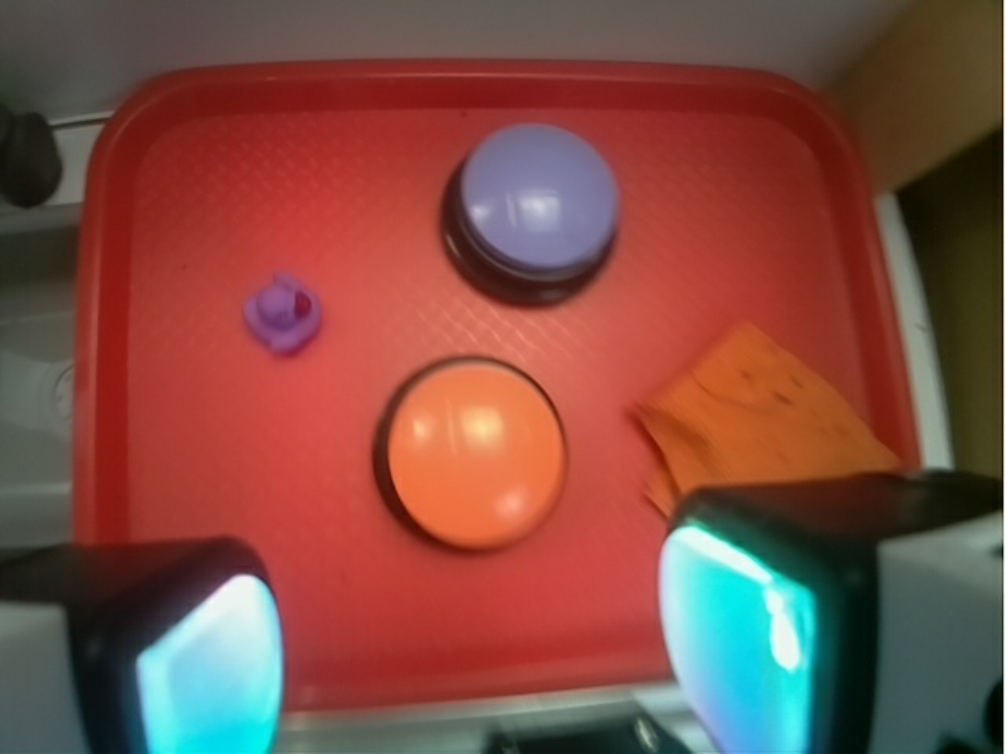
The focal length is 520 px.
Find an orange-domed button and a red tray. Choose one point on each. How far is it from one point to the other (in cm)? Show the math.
Orange-domed button: at (468, 443), depth ~ 21.5 cm
Red tray: at (236, 173), depth ~ 25.2 cm
Difference in the image plane ~ 17.5 cm
Depth difference = 25.2 - 21.5 = 3.7 cm
Straight-line distance = sqrt(difference in the image plane**2 + depth difference**2) = sqrt(17.5**2 + 3.7**2) = 17.9 cm
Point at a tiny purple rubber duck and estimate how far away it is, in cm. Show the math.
Pixel: (285, 310)
Edge pixels: (259, 339), (308, 290)
Size in the image = sqrt((308 - 259)**2 + (339 - 290)**2) = 69 px
Actual size ~ 3.2 cm
Depth = focal length * actual size / size in the image = 520 * 3.2 / 69 = 24.1 cm
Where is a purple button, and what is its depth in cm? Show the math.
Pixel: (539, 192)
Edge pixels: (460, 198), (617, 198)
Size in the image = 617 - 460 = 157 px
Actual size ~ 7.2 cm
Depth = focal length * actual size / size in the image = 520 * 7.2 / 157 = 23.8 cm
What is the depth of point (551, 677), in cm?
22.3
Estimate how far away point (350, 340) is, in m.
0.245
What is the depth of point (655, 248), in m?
0.266
